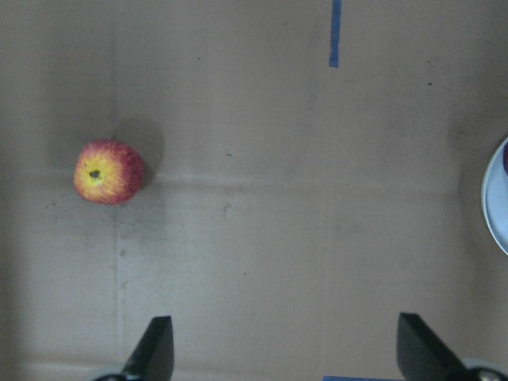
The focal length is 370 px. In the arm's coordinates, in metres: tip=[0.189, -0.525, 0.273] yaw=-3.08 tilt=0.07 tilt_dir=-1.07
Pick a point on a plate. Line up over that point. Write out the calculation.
Plate: pixel (494, 186)
Spot straight below the gripper: (275, 231)
Error right in the picture ≈ 0.245 m
Error up in the picture ≈ 0.047 m
Picture right, in the arm's axes = (cos(yaw), sin(yaw)) = (cos(-3.08), sin(-3.08)) = (-0.998, -0.062)
Picture up, in the arm's axes = (-sin(yaw), cos(yaw)) = (0.062, -0.998)
Move = error right · picture right + error up · picture up = 0.245 · (-0.998, -0.062) + 0.047 · (0.062, -0.998) = (-0.242, -0.062) m
New position = tip + move = (0.189, -0.525) + (-0.242, -0.062) = (-0.053, -0.587) m
Distance to move = √((-0.242)² + (-0.062)²) = 0.250 m
Lined up before moving (within 0.02 m)? 0.250 ≥ 0.02, so no
